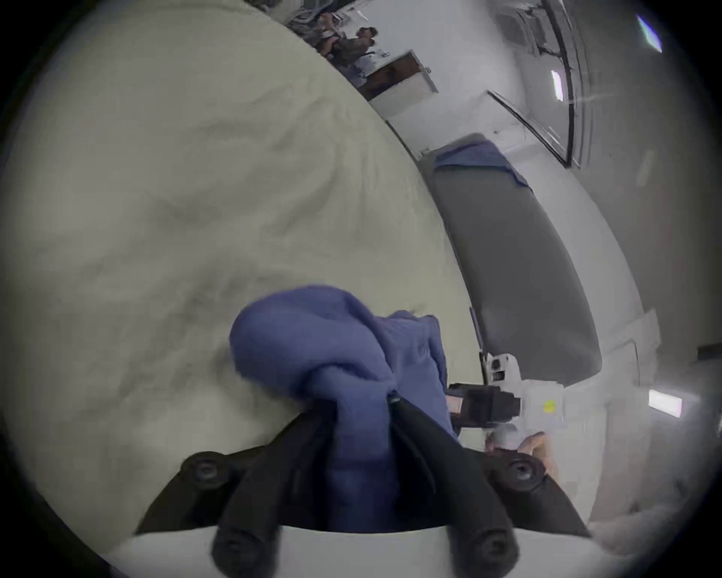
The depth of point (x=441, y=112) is 5.231 metres.
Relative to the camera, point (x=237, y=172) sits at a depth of 0.125 metres.
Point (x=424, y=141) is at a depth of 6.385 metres.
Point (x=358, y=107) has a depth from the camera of 0.567 metres.
